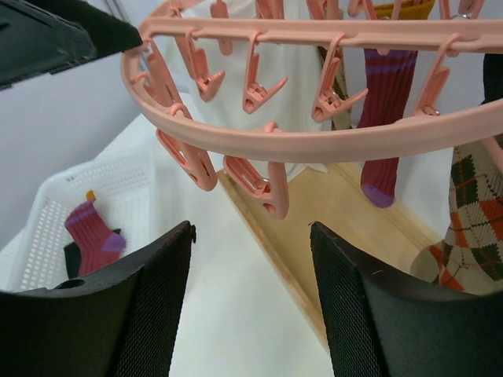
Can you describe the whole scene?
A pink plastic drying rack with many dangling clips fills the upper part of the view, and some socks hang from it. Below it are a white surface and a light wooden tray or box, with a white bin holding a dark reddish and purple sock off to the left. Black gripper fingers reach in from the bottom edge.

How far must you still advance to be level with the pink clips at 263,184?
4.3 cm

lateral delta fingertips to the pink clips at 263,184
right by 0.7 cm

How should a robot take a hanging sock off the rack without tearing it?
Open the clip holding the sock first, then lift the sock away gently rather than pulling on it.

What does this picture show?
A pink hanging rack with clips is seen above a white surface, with socks hanging from it and black gripper fingers in view.

